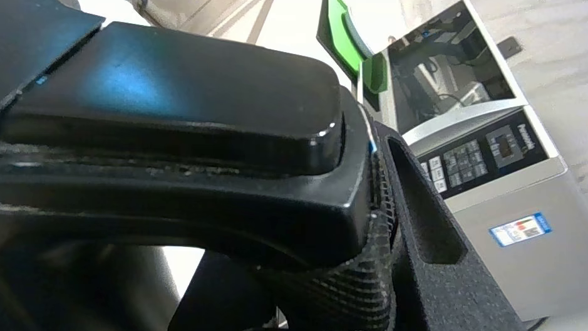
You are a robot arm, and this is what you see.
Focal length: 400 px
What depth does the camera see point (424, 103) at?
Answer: approximately 69.1 centimeters
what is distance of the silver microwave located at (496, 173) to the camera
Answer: approximately 48.7 centimeters
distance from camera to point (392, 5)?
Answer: approximately 159.7 centimeters
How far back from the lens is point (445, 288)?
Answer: approximately 7.2 centimeters
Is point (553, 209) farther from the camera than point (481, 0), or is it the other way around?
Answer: point (481, 0)
